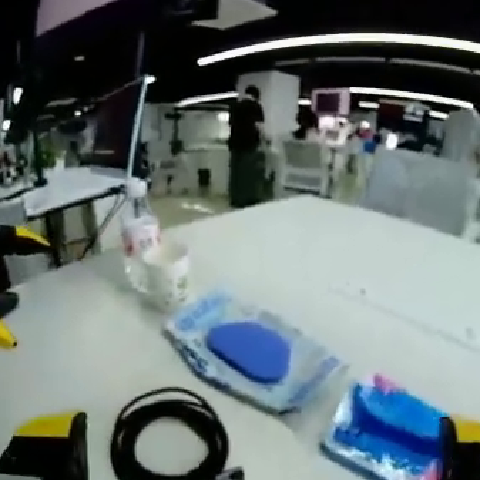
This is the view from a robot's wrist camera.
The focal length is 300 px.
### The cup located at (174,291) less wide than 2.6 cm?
no

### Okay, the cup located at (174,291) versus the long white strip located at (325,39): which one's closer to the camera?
It's the cup.

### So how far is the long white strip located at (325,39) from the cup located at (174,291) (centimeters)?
~448 cm

